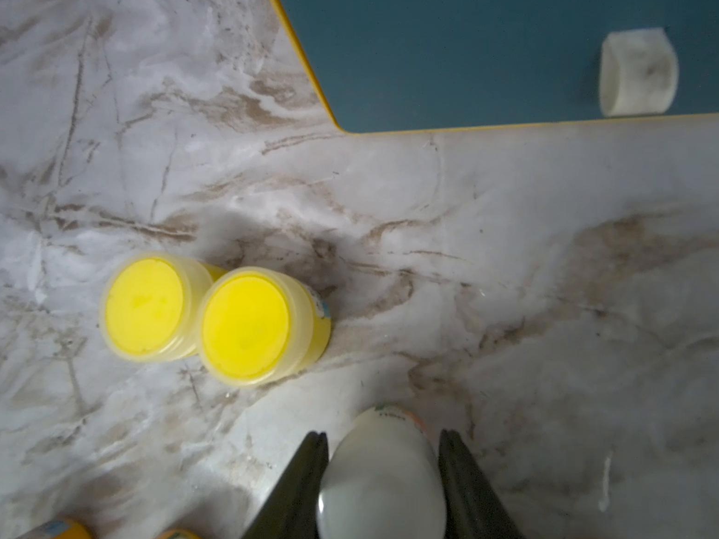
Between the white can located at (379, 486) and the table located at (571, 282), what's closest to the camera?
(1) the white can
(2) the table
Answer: (1) the white can
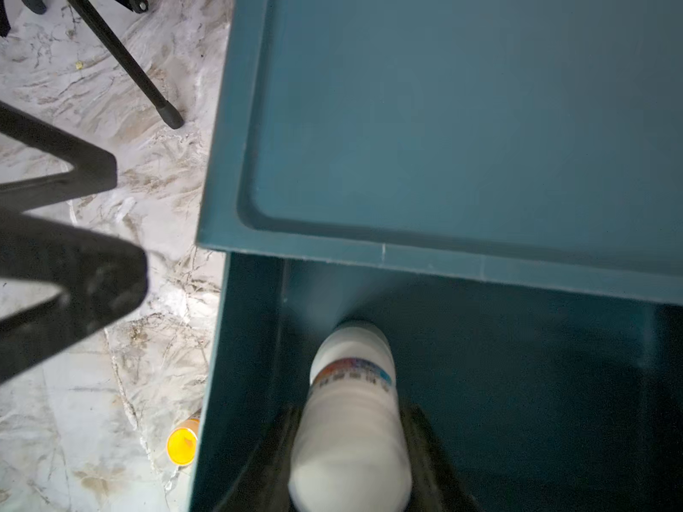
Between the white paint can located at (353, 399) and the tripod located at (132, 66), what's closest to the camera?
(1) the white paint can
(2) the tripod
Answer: (1) the white paint can
